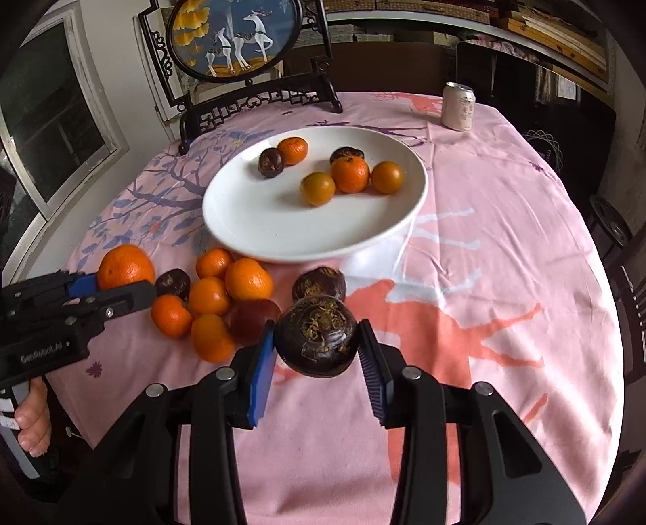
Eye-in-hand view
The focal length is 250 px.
[request] How wide is the dark purple wrinkled fruit at 315,339, for grasping purposes? Answer in millimetres. Digits only.
[reply] 35
[request] Not the pixel distance, the real one: how far is the dark purple wrinkled fruit at 315,339 from the white plate at 261,217? Answer in millimetres. Digits only.
[reply] 192
[request] how far away is the drink can at 458,104 from the camera in this shot
Answer in millimetres. Digits only.
[reply] 325
